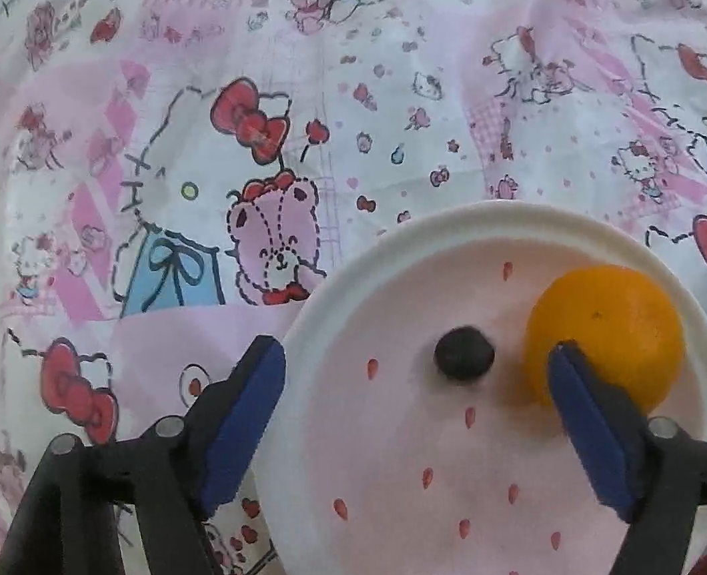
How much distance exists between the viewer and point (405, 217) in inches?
6.91

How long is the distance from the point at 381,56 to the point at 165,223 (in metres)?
0.14

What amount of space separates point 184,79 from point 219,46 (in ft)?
0.11

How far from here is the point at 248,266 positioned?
0.17 m

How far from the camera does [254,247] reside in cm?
17.5

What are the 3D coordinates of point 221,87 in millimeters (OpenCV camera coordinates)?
(-78, -108, 203)

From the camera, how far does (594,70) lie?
200 millimetres

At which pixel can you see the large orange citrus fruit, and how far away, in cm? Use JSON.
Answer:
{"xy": [609, 335], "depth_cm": 11.6}

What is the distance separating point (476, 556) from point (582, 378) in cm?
9.8

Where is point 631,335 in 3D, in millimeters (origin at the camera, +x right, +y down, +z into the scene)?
(91, 19, 113)

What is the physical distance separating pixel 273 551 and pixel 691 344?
19.8cm

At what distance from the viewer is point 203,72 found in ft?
0.69

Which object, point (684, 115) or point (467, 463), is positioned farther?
point (684, 115)

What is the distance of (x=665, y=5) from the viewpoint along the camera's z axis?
0.20 metres

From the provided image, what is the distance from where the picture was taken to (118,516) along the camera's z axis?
5.19 inches

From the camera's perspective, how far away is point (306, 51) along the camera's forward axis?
8.30 inches

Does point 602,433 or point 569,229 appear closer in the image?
point 602,433

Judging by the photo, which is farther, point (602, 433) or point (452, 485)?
point (452, 485)
